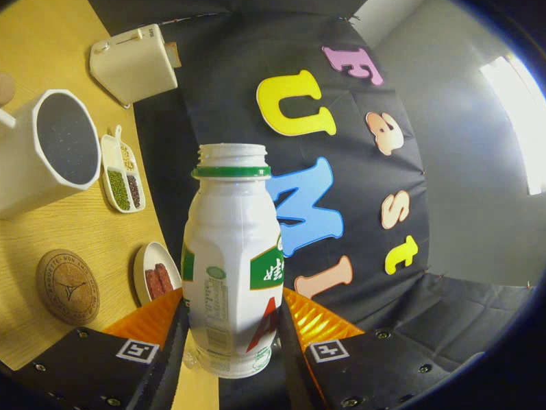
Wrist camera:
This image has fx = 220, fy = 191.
Farther one, the round cork coaster or the surface at (66, 105)? Don't guess: give None if it isn't shown.
Answer:
The round cork coaster
